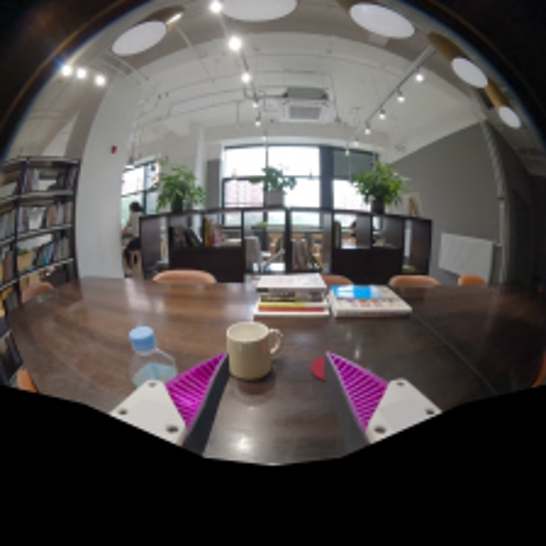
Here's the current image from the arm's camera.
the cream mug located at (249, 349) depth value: 35.5 cm.
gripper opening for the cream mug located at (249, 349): 8.6 cm.
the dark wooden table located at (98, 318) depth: 55.2 cm.
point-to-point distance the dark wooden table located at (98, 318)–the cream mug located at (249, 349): 62.1 cm.
